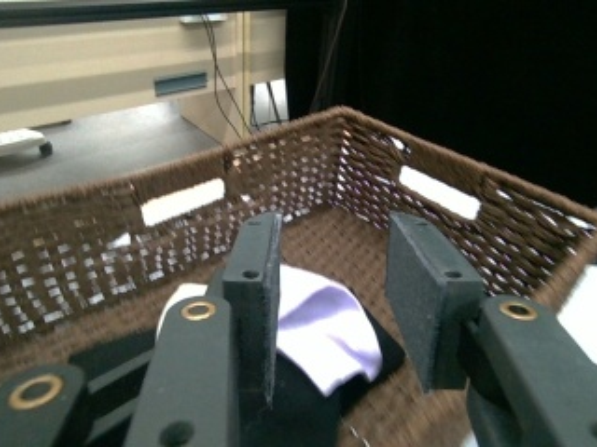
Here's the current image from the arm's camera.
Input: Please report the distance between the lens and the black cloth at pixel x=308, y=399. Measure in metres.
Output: Depth: 0.245 m.
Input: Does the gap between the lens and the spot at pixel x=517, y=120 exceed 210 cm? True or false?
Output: False.
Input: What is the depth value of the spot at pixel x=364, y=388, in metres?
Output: 0.281 m or so.
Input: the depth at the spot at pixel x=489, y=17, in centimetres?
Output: Depth: 120.0 cm.
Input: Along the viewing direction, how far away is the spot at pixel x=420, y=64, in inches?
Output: Roughly 56.6 in from the viewpoint.
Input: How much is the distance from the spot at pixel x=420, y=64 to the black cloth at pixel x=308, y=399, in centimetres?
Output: That's roughly 143.5 cm.
